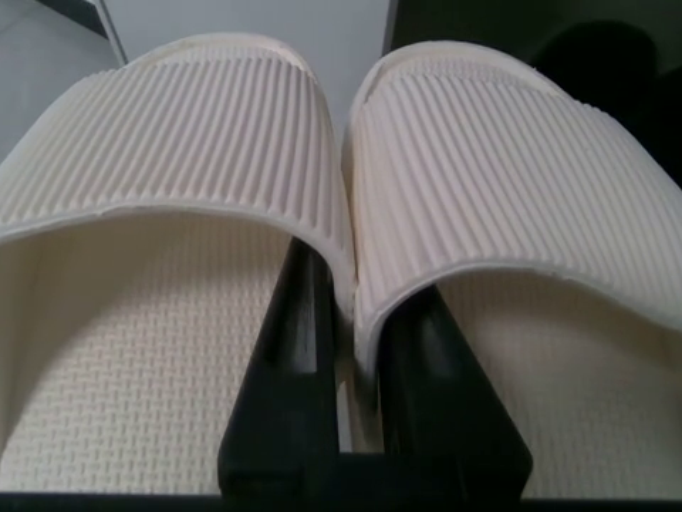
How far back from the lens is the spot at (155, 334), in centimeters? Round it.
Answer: 13 centimeters
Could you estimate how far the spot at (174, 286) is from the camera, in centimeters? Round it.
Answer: 14 centimeters
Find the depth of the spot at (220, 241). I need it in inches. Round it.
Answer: 6 inches
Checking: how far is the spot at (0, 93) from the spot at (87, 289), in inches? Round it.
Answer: 44 inches
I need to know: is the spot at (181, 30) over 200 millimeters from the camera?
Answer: Yes
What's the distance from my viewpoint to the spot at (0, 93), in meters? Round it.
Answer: 0.96 meters
